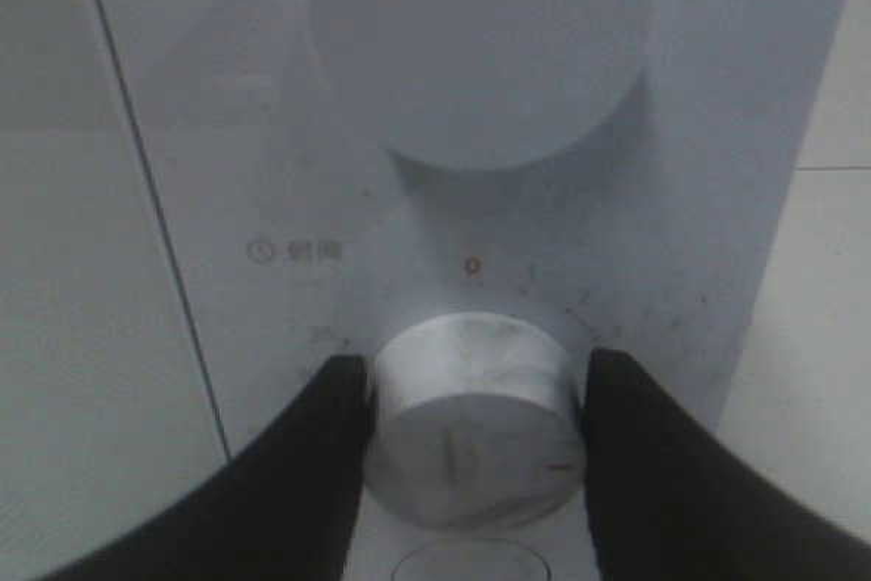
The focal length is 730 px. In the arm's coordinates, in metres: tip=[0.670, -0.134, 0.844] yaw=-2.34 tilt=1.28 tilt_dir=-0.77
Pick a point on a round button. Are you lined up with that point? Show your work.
Round button: at (472, 575)
Spot straight below the gripper: (472, 405)
Offset right in the image: about 0.002 m
Offset up in the image: about 0.002 m
Image right, in the arm's axes = (cos(yaw), sin(yaw)) = (cos(-2.34), sin(-2.34)) = (-0.696, -0.718)
Image up, in the arm's axes = (-sin(yaw), cos(yaw)) = (0.718, -0.696)
Move = offset right * image right + offset up * image up = 0.002 * (-0.696, -0.718) + 0.002 * (0.718, -0.696) = (0.000, -0.003) m
Target = tip + move = (0.670, -0.134) + (0.000, -0.003) = (0.670, -0.137) m
Distance to move = sqrt(0.000^2 + (-0.003)^2) = 0.003 m
Lined up (within 0.02 m)? 0.003 < 0.02, so yes
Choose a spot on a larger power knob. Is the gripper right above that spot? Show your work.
Larger power knob: at (478, 22)
Spot straight below the gripper: (472, 405)
Offset right in the image: about -0.001 m
Offset up in the image: about 0.004 m
Image right, in the arm's axes = (cos(yaw), sin(yaw)) = (cos(-2.34), sin(-2.34)) = (-0.696, -0.718)
Image up, in the arm's axes = (-sin(yaw), cos(yaw)) = (0.718, -0.696)
Move = offset right * image right + offset up * image up = -0.001 * (-0.696, -0.718) + 0.004 * (0.718, -0.696) = (0.004, -0.002) m
Target = tip + move = (0.670, -0.134) + (0.004, -0.002) = (0.674, -0.136) m
Distance to move = sqrt(0.004^2 + (-0.002)^2) = 0.004 m
Lined up (within 0.02 m)? 0.004 < 0.02, so yes
